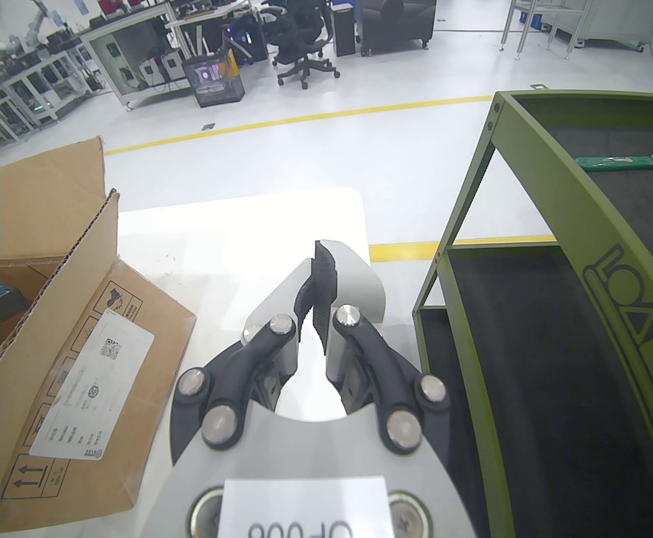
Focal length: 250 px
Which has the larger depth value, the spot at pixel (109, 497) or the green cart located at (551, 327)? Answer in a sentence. Ranking the spot at pixel (109, 497) and the green cart located at (551, 327) by depth, the farther comes out as the green cart located at (551, 327).
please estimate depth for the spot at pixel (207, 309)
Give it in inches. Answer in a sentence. Looking through the camera, the spot at pixel (207, 309) is about 15.1 inches away.
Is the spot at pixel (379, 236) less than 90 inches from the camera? Yes
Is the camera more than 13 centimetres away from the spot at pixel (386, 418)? No
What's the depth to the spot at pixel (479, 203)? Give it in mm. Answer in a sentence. The spot at pixel (479, 203) is at a depth of 1221 millimetres.
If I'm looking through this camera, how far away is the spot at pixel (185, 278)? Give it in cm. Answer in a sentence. In camera coordinates, the spot at pixel (185, 278) has a depth of 42.7 centimetres.
